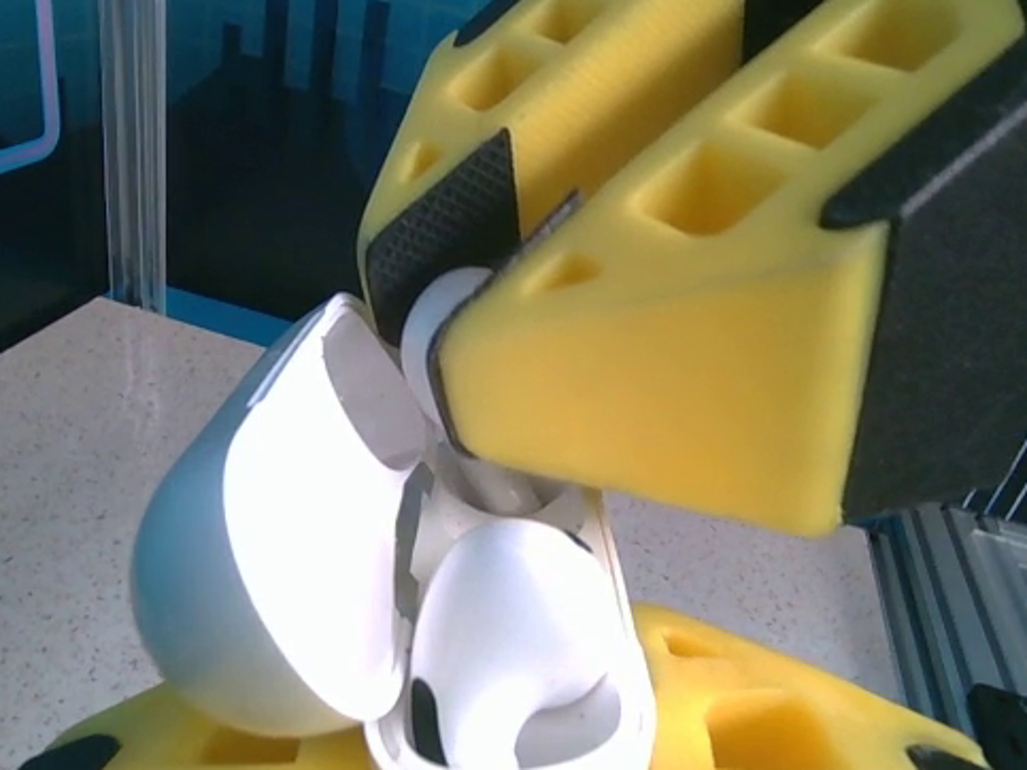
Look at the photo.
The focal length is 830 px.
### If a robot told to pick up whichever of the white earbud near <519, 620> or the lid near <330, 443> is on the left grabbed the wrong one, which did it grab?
the white earbud

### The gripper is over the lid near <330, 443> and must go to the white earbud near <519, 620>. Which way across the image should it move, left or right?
right

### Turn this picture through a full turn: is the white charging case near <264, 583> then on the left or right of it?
left

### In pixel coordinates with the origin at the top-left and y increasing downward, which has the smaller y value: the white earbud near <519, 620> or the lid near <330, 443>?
the lid

